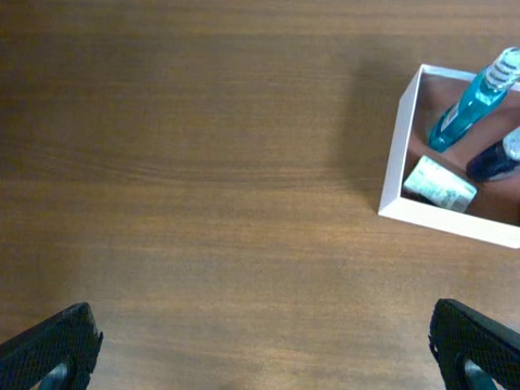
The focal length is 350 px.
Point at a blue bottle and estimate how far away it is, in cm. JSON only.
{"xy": [485, 93], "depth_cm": 39.8}
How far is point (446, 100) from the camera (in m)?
0.511
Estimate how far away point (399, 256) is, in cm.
48.8
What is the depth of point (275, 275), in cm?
49.1
